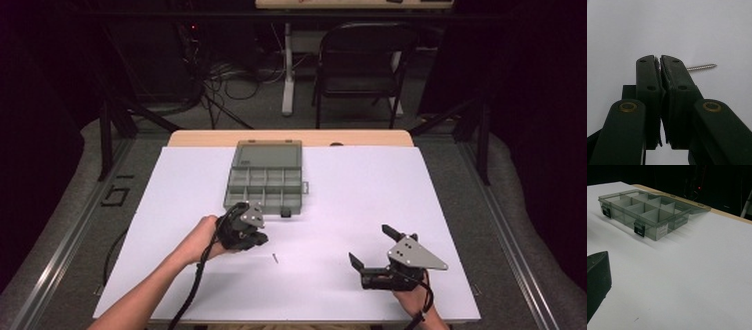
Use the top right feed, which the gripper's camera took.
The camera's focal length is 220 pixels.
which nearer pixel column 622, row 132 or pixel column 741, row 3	pixel column 622, row 132
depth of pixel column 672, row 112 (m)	0.08
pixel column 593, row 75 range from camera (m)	0.15
